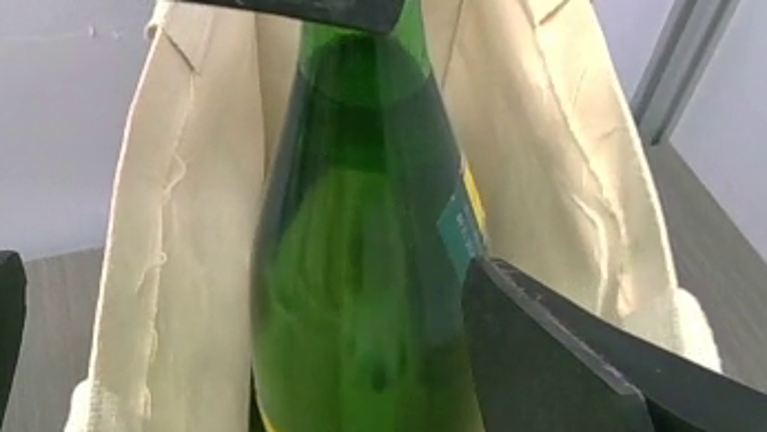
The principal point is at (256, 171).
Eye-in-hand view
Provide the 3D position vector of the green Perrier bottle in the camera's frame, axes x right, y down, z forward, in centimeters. [2.5, 1.1, 18.5]
